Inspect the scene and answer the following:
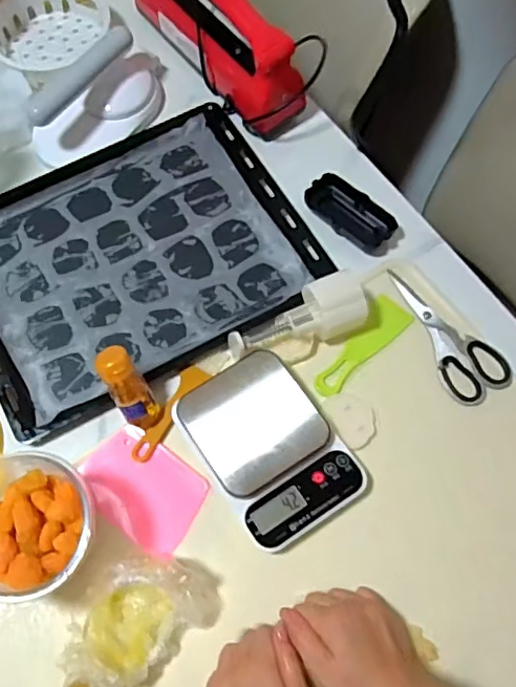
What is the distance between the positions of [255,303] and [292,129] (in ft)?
0.854

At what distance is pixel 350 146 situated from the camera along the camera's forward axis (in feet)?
2.514

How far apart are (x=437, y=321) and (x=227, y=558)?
1.124 ft

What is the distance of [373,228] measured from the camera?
0.712 m

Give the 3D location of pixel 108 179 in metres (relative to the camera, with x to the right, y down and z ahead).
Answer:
(-0.188, -0.204, 0.731)

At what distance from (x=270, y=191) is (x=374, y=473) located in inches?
13.87

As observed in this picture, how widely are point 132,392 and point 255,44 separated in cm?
41.4

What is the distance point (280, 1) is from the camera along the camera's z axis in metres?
0.986

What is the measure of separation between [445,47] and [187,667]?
865 millimetres

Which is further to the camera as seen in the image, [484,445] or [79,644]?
[484,445]

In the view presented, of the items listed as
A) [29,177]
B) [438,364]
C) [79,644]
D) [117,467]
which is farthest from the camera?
[29,177]

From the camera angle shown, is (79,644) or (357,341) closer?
(79,644)

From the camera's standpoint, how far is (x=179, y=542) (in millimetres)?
562

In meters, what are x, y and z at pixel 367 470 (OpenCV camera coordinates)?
(0.110, 0.129, 0.598)

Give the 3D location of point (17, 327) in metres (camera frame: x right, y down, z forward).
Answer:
(-0.272, -0.018, 0.641)

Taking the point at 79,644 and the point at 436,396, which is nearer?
the point at 79,644

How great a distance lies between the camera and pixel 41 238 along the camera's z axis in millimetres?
690

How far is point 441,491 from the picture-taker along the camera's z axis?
606mm

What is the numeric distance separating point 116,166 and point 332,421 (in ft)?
1.373

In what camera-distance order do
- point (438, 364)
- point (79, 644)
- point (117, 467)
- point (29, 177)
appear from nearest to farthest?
1. point (79, 644)
2. point (117, 467)
3. point (438, 364)
4. point (29, 177)

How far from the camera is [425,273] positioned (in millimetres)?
698

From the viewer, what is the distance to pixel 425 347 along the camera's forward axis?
2.160ft

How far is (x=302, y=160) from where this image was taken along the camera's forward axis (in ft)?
2.499
